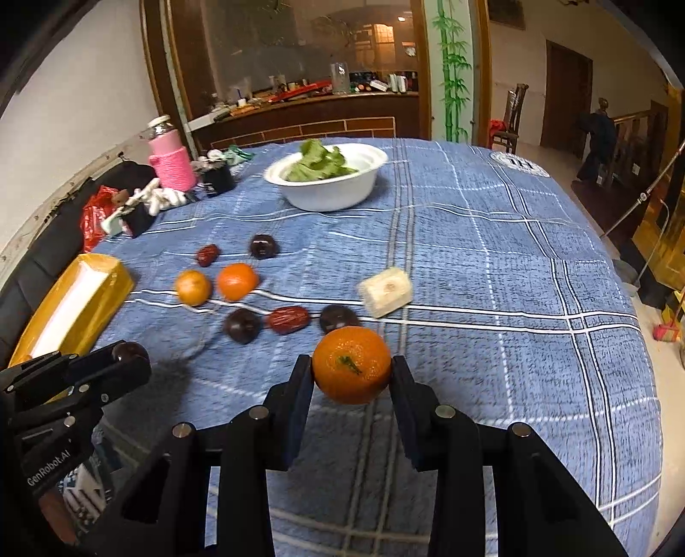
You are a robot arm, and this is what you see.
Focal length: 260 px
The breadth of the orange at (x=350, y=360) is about 3.3 centimetres.
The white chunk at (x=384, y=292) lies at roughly 17.2 centimetres from the camera.
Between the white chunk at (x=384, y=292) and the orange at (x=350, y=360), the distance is 7.7 centimetres.
